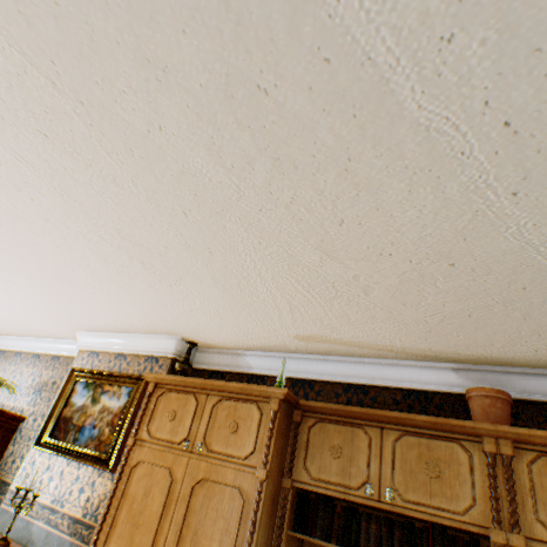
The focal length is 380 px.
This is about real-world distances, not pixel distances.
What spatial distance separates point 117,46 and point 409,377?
3.38 meters

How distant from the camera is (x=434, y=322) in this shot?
9.45 ft

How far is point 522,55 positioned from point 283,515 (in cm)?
296

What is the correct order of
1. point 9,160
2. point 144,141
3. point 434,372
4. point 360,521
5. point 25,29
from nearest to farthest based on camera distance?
point 25,29 → point 144,141 → point 9,160 → point 360,521 → point 434,372

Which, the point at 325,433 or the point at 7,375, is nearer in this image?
the point at 325,433

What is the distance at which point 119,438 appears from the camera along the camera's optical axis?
407cm

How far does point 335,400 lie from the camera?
3.77m

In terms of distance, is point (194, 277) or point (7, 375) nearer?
point (194, 277)

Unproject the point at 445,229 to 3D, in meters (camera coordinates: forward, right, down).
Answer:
(2.03, 0.88, -0.24)

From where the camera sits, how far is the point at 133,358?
184 inches

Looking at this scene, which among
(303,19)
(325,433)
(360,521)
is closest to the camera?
(303,19)

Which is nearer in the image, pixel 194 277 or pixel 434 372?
pixel 194 277

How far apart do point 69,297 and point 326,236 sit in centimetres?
327

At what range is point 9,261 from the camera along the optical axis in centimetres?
361

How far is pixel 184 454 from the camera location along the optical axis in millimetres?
3042

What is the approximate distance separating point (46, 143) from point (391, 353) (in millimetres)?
3163

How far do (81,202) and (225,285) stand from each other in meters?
1.26

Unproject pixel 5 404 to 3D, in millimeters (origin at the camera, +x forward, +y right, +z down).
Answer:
(5709, -4233, 2053)

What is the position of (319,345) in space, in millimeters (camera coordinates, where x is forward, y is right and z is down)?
(3738, 432, 688)

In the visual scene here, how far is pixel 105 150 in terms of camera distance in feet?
6.54

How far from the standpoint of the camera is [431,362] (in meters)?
3.50

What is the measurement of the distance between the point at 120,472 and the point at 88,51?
10.3 ft

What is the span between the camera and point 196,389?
3336mm
